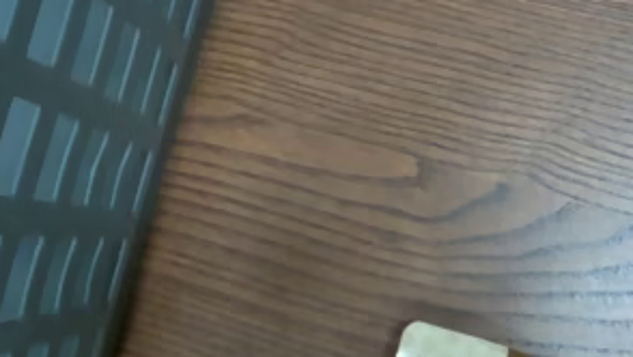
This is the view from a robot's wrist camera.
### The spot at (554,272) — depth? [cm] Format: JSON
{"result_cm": 28.9}

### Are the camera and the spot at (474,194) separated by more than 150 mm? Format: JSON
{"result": true}

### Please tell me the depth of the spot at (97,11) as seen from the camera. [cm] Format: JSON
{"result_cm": 21.3}

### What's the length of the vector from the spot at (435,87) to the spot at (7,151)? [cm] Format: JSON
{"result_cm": 18.4}

